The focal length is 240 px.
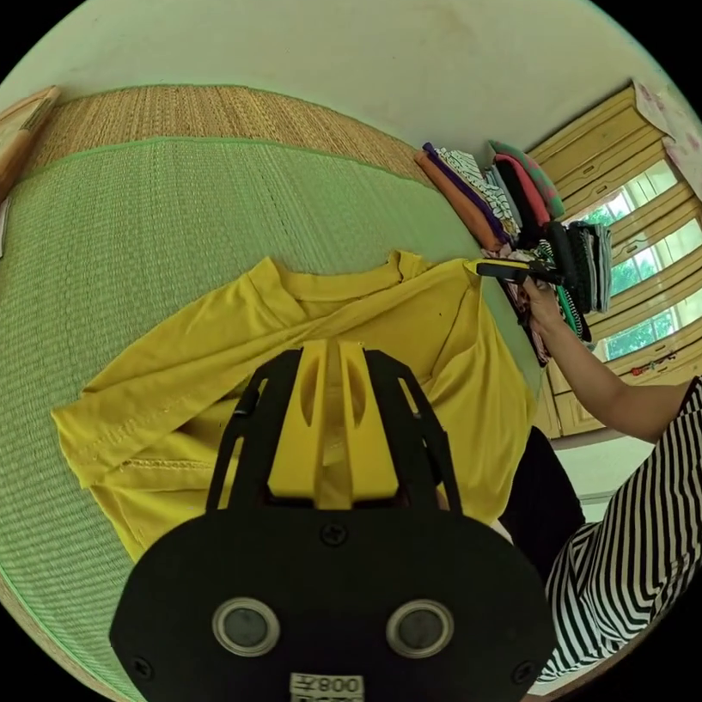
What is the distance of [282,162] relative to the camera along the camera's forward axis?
1.129 ft

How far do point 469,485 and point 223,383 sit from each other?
40.0 centimetres

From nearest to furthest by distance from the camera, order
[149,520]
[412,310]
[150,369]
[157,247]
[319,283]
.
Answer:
[149,520] → [150,369] → [157,247] → [319,283] → [412,310]

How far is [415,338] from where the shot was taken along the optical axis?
0.381 m

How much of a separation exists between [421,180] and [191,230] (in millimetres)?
806

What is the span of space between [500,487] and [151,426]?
525mm

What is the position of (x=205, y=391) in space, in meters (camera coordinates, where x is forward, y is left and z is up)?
(0.187, 0.127, -0.036)

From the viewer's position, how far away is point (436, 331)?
418 mm

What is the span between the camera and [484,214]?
2.350 ft

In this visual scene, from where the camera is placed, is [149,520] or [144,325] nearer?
[149,520]

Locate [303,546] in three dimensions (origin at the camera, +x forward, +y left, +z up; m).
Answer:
(0.044, 0.010, -0.045)

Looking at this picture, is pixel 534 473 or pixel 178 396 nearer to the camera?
pixel 178 396

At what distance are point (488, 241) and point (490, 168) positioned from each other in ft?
2.391

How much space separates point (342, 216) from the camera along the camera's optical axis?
1.265 ft

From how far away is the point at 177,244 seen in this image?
21.0 cm

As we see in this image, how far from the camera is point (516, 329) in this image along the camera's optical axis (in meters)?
0.748

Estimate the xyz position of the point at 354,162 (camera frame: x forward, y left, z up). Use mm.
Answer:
(487, -17, 460)

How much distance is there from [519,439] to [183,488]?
0.615 meters

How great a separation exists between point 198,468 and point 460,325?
0.484m

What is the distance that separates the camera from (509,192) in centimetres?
98.7

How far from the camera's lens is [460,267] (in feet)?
1.819

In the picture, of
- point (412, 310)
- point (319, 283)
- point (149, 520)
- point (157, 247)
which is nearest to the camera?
point (149, 520)
